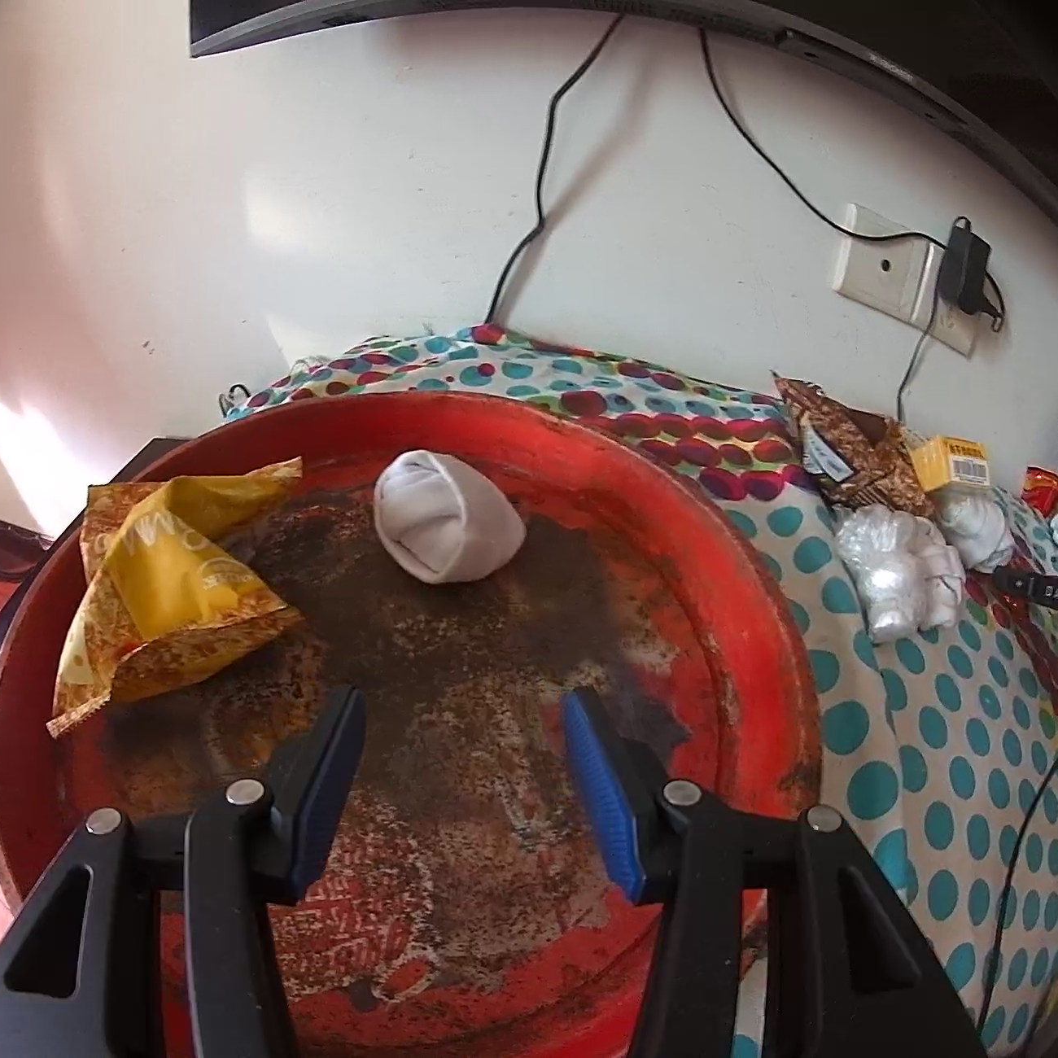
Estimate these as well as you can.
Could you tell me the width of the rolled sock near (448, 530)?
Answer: That'd be about 6.3 cm.
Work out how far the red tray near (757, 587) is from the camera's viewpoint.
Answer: About 17.4 cm.
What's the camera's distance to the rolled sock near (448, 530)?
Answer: Looks like 20.1 cm.
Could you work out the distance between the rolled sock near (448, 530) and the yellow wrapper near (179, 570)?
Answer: About 10.5 cm apart.
